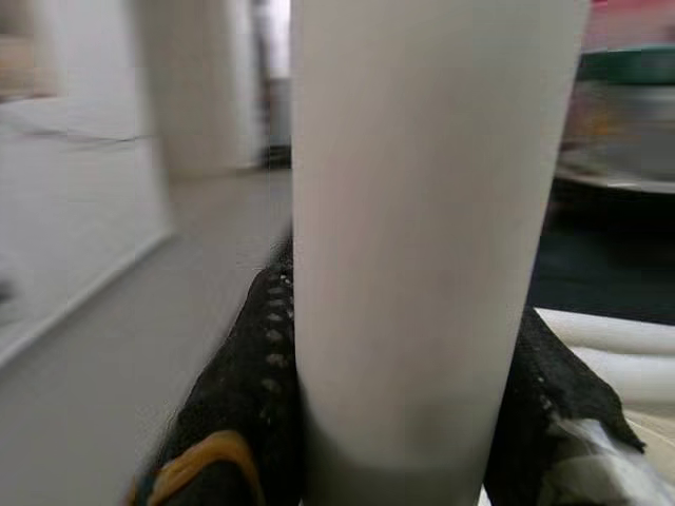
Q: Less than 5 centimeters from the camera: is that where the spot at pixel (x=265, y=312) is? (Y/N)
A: N
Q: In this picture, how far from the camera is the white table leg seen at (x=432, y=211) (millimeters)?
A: Its depth is about 50 millimeters.
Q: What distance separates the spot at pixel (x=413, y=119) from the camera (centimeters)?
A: 4.9 centimeters.
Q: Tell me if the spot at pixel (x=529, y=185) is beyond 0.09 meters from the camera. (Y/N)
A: N
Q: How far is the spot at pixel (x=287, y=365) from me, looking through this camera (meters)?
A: Around 0.061 meters.
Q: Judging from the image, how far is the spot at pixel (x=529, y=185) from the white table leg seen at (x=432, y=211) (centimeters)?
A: Approximately 1.3 centimeters.
